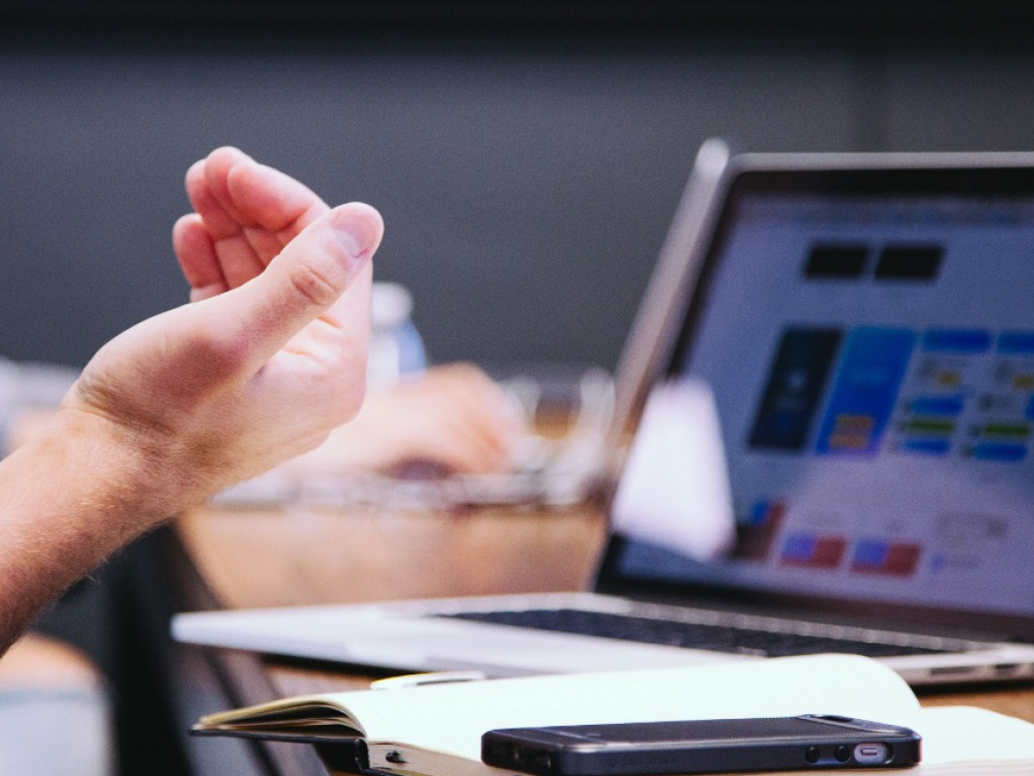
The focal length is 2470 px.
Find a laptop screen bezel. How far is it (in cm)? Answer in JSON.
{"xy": [953, 183], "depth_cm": 111.1}
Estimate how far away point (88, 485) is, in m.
0.903
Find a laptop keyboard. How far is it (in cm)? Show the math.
Pixel: (687, 633)
Edge pixels: (449, 614), (951, 652)
Size in the image = √((951 - 449)² + (652 - 614)²) = 503 px
Real size ≈ 21.2 cm
Distance from the camera = focal length · real size / size in the image = 2470 · 21.2 / 503 = 104.1 cm
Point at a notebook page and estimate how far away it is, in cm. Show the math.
Pixel: (636, 701)
Edge pixels: (330, 695), (902, 683)
Size in the image = √((902 - 330)² + (695 - 683)²) = 572 px
Real size ≈ 19.7 cm
Distance from the camera = focal length · real size / size in the image = 2470 · 19.7 / 572 = 85.1 cm
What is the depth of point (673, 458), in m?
1.172
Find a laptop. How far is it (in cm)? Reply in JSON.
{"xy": [860, 421], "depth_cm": 109.4}
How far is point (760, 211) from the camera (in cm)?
119.1
